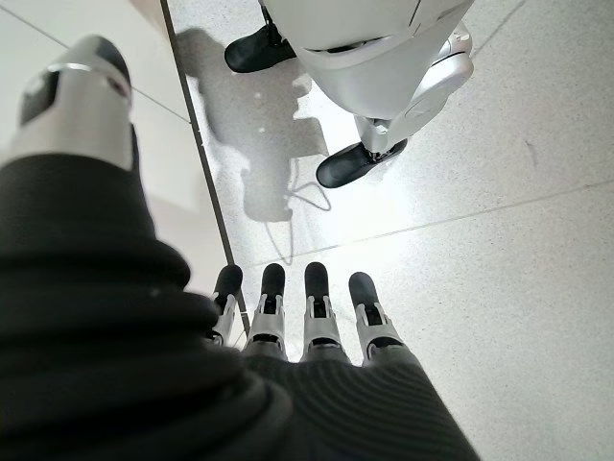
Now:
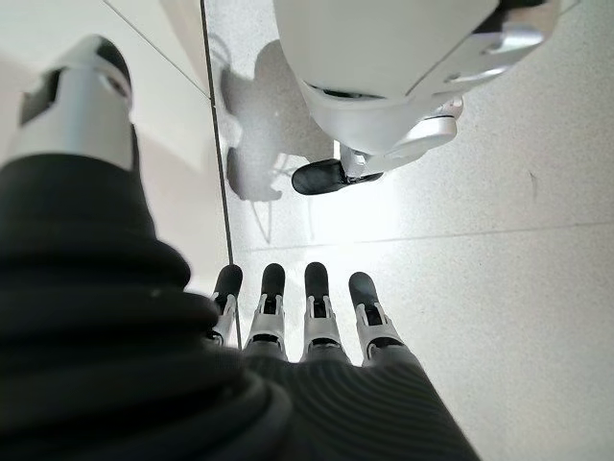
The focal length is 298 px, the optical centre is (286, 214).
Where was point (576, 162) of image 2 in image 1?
[572, 123]
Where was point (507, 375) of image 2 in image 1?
[545, 357]
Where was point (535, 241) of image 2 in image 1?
[546, 210]
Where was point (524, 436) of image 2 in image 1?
[575, 421]
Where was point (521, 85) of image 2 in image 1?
[498, 57]
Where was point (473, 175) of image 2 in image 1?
[466, 153]
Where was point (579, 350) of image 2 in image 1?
out of view
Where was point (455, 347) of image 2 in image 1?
[482, 335]
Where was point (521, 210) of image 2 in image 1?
[524, 181]
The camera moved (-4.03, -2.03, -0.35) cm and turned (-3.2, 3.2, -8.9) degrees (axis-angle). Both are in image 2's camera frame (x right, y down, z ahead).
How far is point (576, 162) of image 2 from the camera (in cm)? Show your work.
Match in image 1: (572, 123)
Lens distortion: too large to triangulate
Depth by eye ≈ 60.5 cm
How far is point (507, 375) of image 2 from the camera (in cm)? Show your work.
Match in image 1: (545, 357)
Lens distortion: too large to triangulate
Depth by eye ≈ 62.8 cm
